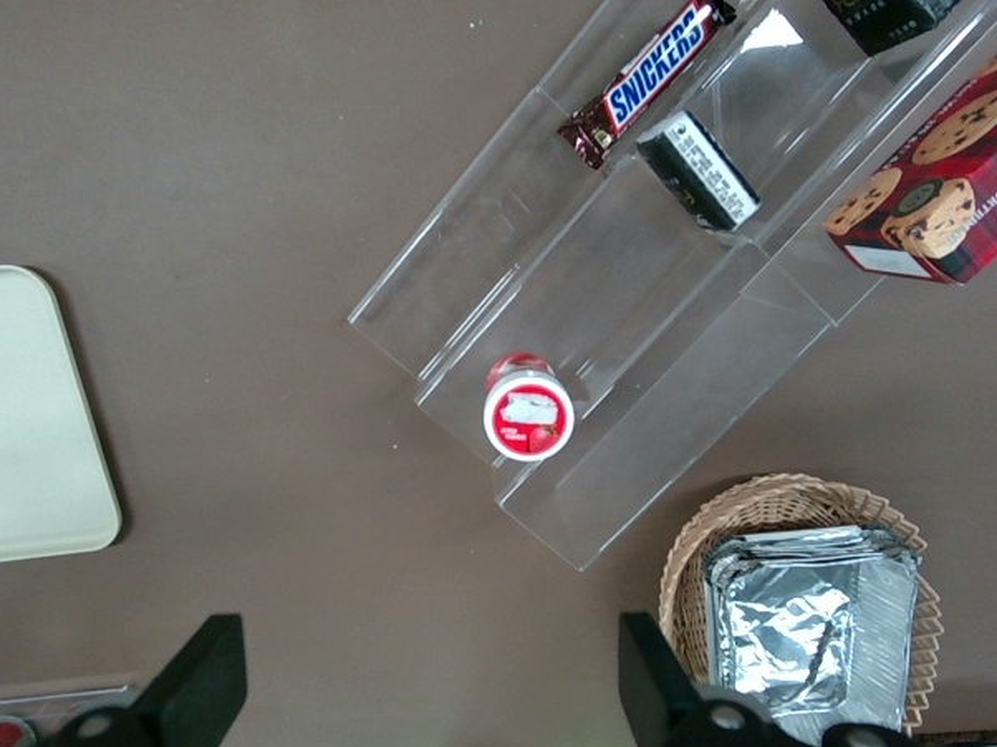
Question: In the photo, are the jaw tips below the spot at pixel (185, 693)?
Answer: no

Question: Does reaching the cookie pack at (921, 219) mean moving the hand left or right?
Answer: right

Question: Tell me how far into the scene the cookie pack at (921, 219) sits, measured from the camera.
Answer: around 300mm

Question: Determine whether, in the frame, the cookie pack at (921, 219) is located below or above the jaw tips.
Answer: above

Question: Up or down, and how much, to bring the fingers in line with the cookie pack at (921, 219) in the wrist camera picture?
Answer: up 119mm

